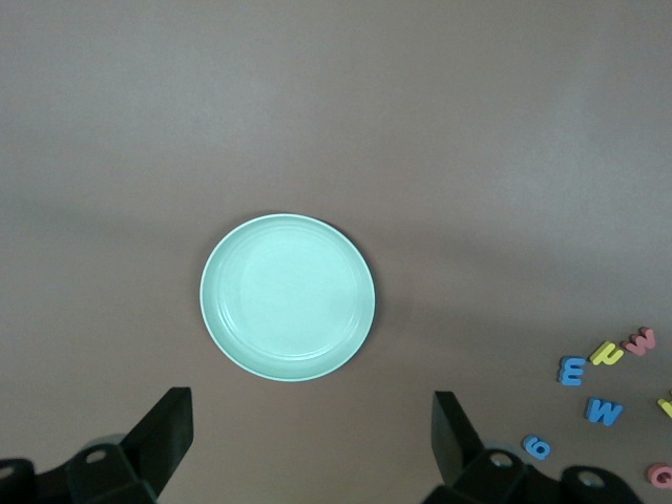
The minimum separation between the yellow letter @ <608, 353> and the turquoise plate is 27.8 centimetres.
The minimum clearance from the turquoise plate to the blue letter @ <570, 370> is 24.5 centimetres.
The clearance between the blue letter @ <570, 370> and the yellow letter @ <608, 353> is 0.9 centimetres.
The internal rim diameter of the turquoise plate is 18.9 centimetres.
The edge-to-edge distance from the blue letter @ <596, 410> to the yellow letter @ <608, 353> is 4.8 centimetres.
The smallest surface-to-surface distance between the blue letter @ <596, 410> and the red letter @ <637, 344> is 6.8 centimetres.
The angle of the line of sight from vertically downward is 12 degrees.
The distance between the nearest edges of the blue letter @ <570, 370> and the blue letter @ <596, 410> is 2.9 centimetres.
